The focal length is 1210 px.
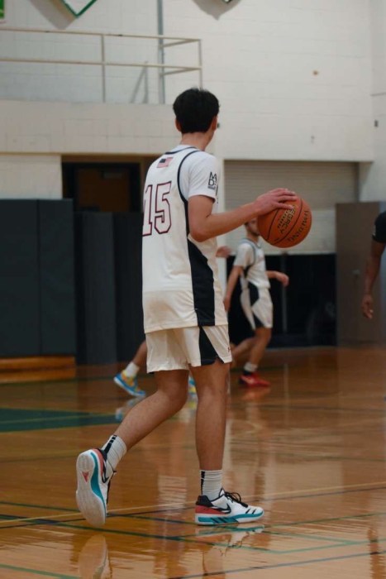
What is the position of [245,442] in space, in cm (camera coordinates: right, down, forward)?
(40, 118, 938)

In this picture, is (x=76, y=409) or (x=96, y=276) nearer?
(x=76, y=409)

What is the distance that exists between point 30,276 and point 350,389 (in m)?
6.33

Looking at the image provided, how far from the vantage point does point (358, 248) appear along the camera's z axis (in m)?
21.8

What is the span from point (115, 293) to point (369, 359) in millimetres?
4274

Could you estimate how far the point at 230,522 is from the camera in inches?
240

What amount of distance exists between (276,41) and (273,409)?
10671 mm

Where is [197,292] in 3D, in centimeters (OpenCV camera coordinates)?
(2, 1, 620)

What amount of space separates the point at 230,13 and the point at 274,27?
0.90 m

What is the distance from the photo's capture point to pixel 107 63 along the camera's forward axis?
18266 mm

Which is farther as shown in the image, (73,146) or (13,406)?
(73,146)

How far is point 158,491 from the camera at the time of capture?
717cm

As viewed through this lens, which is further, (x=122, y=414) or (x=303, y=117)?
(x=303, y=117)

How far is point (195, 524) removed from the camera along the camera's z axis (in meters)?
6.11

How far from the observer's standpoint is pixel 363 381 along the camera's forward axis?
47.6ft

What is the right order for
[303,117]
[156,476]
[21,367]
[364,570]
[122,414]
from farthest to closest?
[303,117], [21,367], [122,414], [156,476], [364,570]

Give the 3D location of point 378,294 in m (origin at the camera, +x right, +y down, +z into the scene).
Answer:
(3.30, 0.08, 21.66)

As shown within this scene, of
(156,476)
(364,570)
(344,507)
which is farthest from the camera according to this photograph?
(156,476)

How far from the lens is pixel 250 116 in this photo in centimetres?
2064

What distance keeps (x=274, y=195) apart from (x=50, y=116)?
1240 cm

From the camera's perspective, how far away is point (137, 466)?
825 centimetres

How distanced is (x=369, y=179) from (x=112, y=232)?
552cm

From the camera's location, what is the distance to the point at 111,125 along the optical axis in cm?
1859
